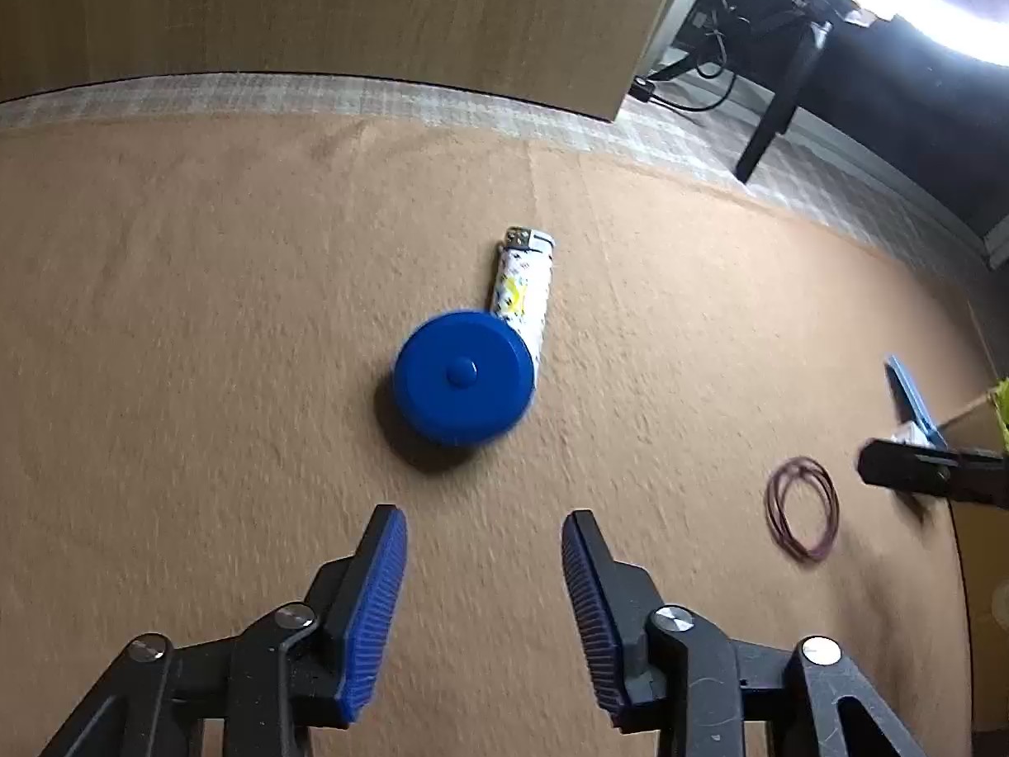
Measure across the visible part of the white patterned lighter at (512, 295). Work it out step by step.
True span ≈ 2.5 cm
Edges: (491, 292), (548, 301)
Apparent span = √((548 − 491)² + (301 − 292)²) = 58 px
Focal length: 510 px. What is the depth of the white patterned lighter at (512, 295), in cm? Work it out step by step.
Depth = focal length × true span ÷ apparent span = 510 × 2.5 ÷ 58 = 22.0 cm
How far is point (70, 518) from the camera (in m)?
0.13
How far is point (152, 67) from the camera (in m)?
0.23
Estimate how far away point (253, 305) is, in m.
0.19
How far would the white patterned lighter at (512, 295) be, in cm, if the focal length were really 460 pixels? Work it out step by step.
Depth = focal length × true span ÷ apparent span = 460 × 2.5 ÷ 58 = 19.8 cm
